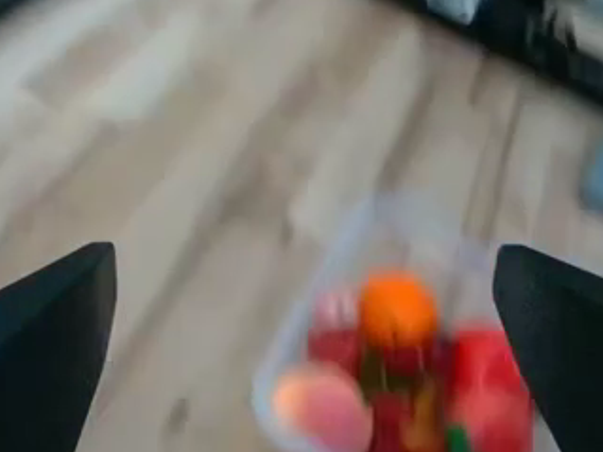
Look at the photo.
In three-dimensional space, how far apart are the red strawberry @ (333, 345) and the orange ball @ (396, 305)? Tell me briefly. Somewhere around 4.6 cm.
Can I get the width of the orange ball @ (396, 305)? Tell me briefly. Somewhere near 4.8 cm.
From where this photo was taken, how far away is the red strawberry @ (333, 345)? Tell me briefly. Roughly 34.8 cm.
